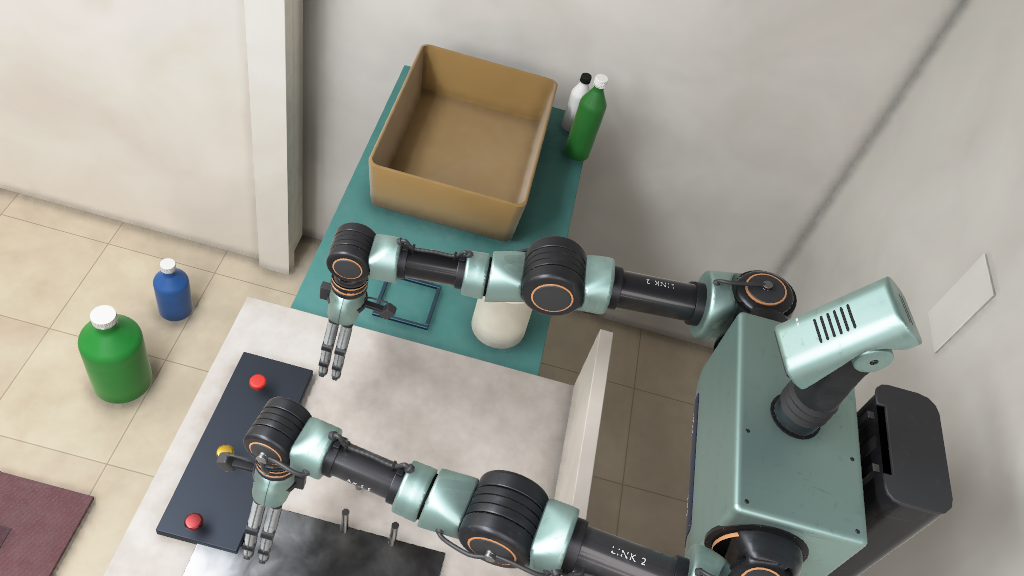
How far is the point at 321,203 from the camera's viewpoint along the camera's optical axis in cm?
277.3

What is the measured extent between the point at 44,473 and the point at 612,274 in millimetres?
1751

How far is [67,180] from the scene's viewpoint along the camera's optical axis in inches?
106.12

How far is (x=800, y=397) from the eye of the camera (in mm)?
1062

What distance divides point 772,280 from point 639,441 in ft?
4.710

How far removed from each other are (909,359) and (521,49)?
1182 mm

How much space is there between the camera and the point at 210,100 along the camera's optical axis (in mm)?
2327

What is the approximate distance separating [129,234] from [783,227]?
6.709 ft

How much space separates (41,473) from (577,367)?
1.561 meters

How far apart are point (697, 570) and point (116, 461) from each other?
6.002 feet

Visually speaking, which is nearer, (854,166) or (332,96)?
(854,166)

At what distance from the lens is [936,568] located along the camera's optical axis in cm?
141.9

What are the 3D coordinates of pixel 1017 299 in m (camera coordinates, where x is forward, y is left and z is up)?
(1.401, -0.827, -0.019)

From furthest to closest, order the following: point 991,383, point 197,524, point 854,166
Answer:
point 854,166 > point 991,383 > point 197,524

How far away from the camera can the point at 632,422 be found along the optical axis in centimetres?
269.4

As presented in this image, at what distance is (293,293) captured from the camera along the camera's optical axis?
9.032 ft

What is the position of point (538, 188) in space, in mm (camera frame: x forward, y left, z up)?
(2000, -62, 232)

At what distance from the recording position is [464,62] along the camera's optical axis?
205.9cm

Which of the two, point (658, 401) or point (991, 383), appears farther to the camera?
point (658, 401)

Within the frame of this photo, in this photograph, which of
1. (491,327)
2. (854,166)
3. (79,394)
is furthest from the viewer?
(79,394)

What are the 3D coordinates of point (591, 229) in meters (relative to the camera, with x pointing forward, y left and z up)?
(2.627, -0.244, 0.179)

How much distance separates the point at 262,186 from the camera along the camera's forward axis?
2499 mm

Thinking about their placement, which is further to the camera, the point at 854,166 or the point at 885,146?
the point at 854,166
